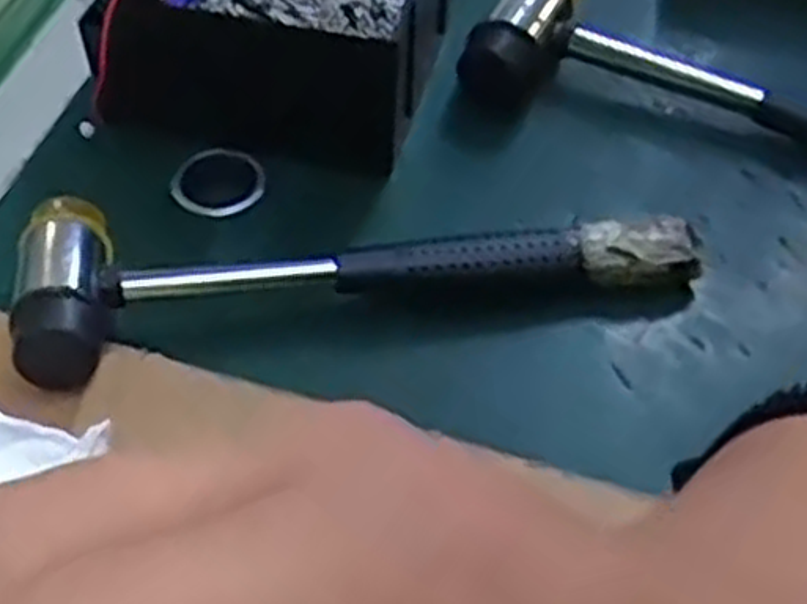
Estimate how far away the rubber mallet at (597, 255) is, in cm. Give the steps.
Edges: (15, 276), (699, 276)
Real span ~ 25.9 cm
Span in the image = 699 - 15 = 684 px
Focal length ~ 1110 px
Depth = focal length * real span / span in the image = 1110 * 25.9 / 684 = 42.0 cm
